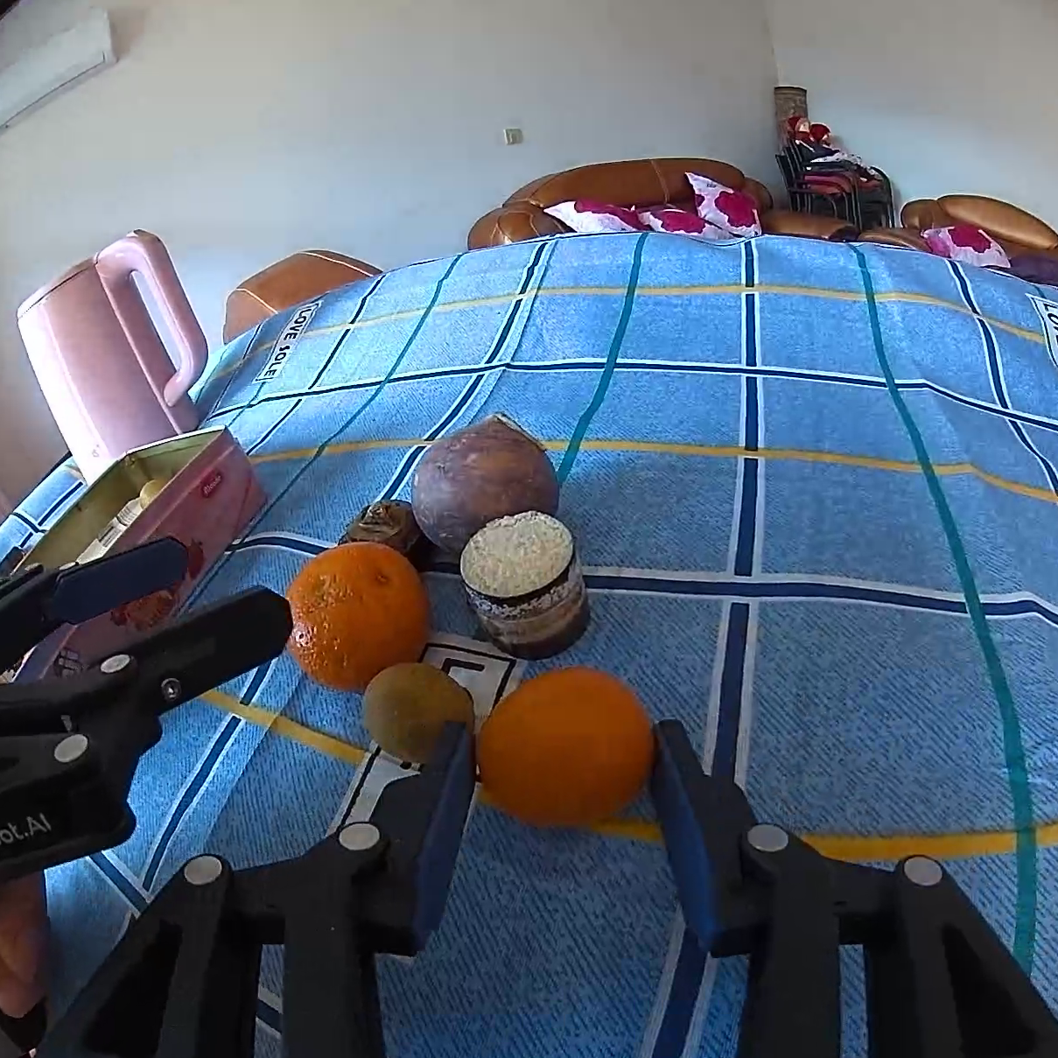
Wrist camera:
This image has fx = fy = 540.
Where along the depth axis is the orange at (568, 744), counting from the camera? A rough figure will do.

11 centimetres

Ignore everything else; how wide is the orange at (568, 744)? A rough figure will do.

4 centimetres

